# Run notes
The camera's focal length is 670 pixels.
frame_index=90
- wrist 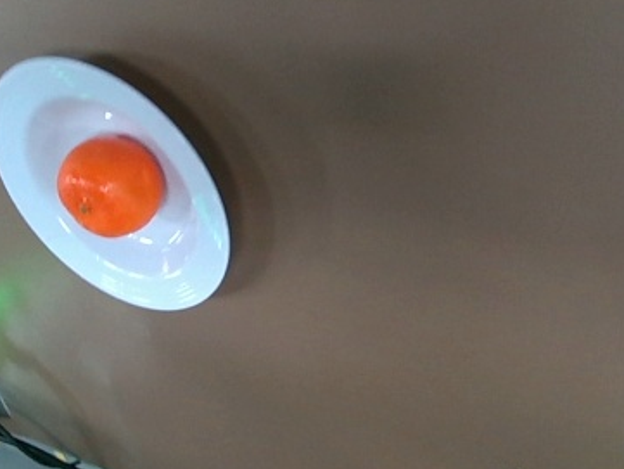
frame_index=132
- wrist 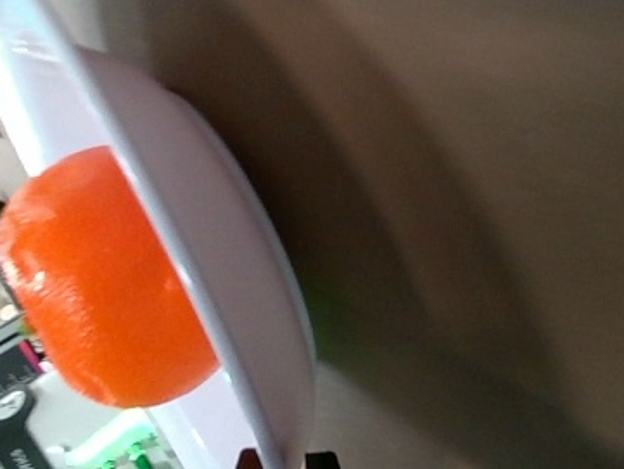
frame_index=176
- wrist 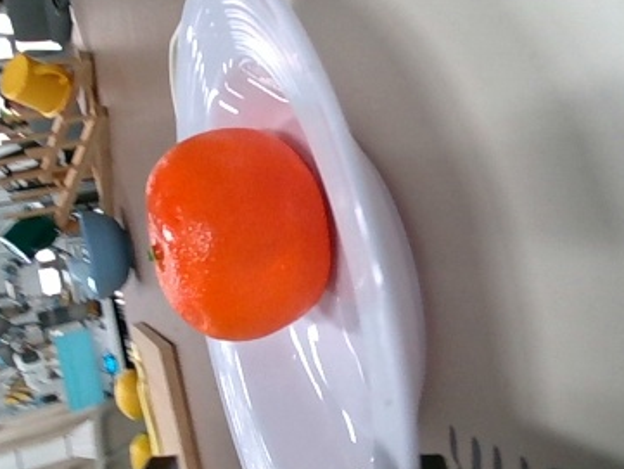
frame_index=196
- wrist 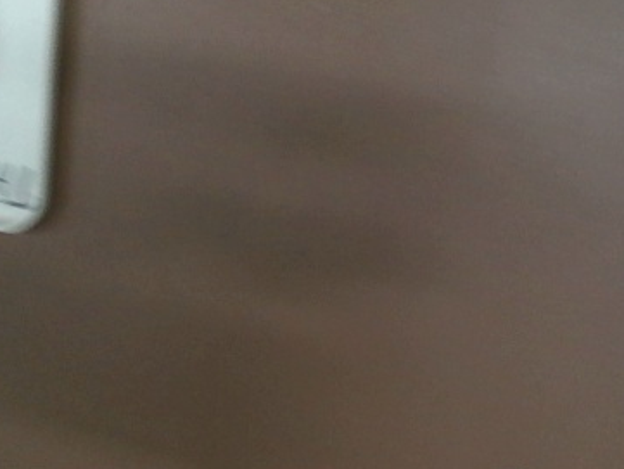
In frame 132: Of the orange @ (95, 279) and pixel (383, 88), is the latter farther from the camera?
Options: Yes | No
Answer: No
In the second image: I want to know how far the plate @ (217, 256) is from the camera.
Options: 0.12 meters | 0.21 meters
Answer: 0.12 meters
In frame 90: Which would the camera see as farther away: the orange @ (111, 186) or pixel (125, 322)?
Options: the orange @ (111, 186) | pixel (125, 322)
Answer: pixel (125, 322)
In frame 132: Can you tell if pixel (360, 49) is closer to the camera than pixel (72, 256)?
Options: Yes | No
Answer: Yes
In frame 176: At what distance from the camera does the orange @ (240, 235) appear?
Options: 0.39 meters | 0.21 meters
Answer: 0.21 meters
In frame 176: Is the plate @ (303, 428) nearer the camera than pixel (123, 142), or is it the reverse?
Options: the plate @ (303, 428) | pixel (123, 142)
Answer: the plate @ (303, 428)
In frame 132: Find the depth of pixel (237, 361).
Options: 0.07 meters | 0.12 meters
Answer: 0.12 meters
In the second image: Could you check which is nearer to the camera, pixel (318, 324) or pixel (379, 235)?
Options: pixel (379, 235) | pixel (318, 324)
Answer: pixel (379, 235)
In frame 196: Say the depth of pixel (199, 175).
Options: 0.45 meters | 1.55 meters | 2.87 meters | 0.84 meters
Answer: 0.45 meters
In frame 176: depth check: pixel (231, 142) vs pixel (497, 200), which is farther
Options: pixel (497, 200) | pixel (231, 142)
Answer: pixel (231, 142)
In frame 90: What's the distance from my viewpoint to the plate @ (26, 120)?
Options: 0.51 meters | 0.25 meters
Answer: 0.51 meters
